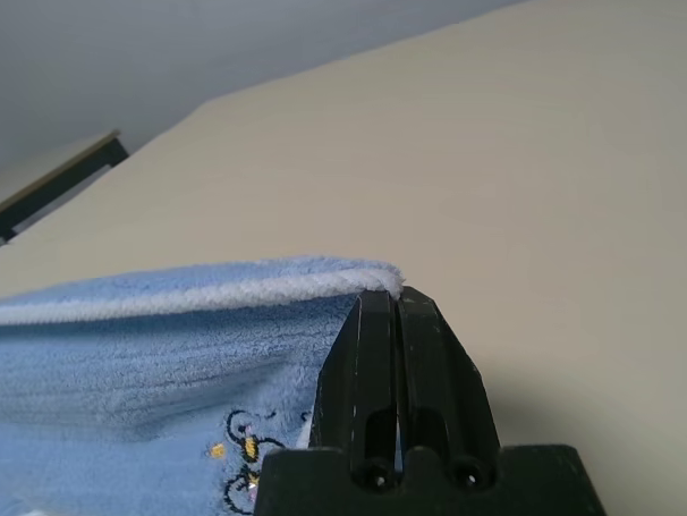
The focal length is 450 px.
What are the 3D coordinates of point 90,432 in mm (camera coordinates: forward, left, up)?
(194, 111, -76)

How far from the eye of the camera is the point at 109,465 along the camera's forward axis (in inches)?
7.30

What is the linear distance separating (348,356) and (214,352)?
0.297ft

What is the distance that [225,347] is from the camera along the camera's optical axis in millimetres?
167

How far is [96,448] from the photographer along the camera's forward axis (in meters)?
0.19

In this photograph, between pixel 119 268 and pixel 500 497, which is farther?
pixel 119 268

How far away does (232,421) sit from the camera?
176mm

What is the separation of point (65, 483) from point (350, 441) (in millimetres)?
178

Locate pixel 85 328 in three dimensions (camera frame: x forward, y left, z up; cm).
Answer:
(18.2, 10.6, -2.9)

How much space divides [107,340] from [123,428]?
1.55 inches

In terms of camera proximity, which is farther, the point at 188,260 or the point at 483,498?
the point at 188,260

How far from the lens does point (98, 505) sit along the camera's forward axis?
17.8 centimetres

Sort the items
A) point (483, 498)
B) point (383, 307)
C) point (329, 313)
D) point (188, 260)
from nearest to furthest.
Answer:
point (483, 498)
point (383, 307)
point (329, 313)
point (188, 260)

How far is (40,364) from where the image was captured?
7.47 inches

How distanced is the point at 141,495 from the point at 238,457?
0.140ft

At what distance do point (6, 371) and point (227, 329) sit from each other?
0.365 feet

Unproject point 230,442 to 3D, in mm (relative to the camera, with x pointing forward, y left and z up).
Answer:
(174, 44, -72)

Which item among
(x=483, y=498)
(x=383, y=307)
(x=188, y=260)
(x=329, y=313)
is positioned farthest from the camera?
(x=188, y=260)

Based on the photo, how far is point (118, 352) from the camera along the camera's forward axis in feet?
0.59

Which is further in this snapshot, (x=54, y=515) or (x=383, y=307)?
(x=54, y=515)

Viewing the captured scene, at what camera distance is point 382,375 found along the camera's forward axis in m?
0.09

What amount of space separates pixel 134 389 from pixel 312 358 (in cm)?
7.6

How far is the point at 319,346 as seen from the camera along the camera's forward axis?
6.32 inches
